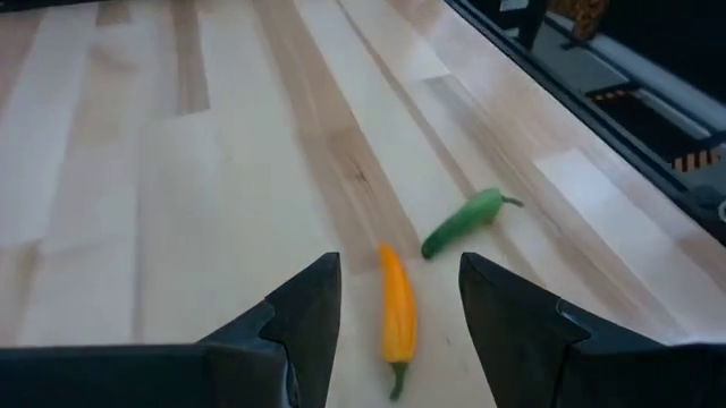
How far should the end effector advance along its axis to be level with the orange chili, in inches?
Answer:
1.4 inches
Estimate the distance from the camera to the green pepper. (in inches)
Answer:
7.3 inches
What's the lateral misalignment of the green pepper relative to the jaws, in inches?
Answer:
1.5 inches right
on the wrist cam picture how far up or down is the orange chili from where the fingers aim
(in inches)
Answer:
1.5 inches down
